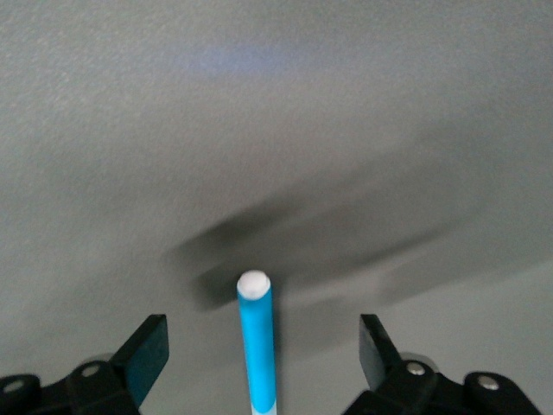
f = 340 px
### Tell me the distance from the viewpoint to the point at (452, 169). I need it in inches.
5.1 in

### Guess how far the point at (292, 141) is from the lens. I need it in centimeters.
12.1 cm

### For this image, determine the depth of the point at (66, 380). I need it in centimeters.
10.3 cm

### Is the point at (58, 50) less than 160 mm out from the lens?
yep

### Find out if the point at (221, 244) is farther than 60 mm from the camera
yep

